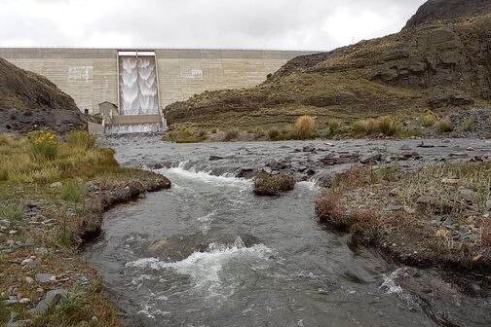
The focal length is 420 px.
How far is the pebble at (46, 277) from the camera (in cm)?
546.5
